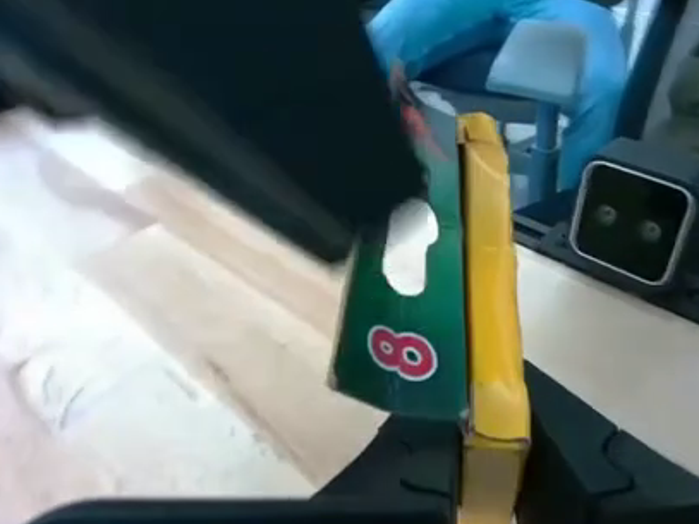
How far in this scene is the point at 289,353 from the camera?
8.36 inches

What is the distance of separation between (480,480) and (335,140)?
2.03 inches

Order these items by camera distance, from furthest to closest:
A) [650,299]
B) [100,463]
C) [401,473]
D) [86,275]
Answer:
[86,275] → [650,299] → [100,463] → [401,473]

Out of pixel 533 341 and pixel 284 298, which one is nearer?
pixel 533 341

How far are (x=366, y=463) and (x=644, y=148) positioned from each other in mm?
180

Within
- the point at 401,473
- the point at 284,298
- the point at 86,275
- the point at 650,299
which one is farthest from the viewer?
the point at 86,275

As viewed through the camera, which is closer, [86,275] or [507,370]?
[507,370]

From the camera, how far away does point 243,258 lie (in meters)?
0.263

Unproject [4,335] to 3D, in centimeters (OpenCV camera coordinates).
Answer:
(-13.5, 3.0, 24.0)

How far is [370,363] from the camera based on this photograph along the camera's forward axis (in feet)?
0.263

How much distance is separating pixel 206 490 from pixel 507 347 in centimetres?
12.5

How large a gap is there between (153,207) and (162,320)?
93 mm

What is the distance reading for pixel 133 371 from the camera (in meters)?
0.215

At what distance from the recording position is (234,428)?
0.619ft

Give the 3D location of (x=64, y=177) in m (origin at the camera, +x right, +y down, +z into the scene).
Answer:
(-0.161, -0.048, 0.345)

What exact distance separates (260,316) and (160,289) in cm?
5.1

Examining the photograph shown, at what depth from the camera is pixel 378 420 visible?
182 millimetres

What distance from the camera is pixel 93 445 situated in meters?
0.191

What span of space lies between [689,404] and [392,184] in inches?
6.13

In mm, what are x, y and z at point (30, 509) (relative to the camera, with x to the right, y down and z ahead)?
(-93, 73, 176)

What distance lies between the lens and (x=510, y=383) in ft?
0.253

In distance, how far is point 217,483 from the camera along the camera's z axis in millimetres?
173

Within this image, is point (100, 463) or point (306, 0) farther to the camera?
point (100, 463)
